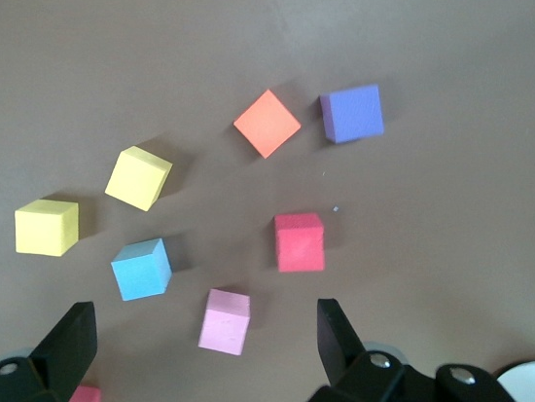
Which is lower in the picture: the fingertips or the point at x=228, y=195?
the fingertips
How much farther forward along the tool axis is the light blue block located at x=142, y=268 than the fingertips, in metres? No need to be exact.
0.34 metres
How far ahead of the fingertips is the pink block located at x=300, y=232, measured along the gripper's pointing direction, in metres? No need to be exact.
0.33 metres
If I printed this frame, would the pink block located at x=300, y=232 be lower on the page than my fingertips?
no
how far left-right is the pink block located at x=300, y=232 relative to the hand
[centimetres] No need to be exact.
10 centimetres right
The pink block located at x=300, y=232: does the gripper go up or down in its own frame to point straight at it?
down
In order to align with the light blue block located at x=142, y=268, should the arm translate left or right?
left
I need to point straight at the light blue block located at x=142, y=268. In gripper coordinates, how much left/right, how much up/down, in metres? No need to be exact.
0.11 metres left; 0.11 metres down
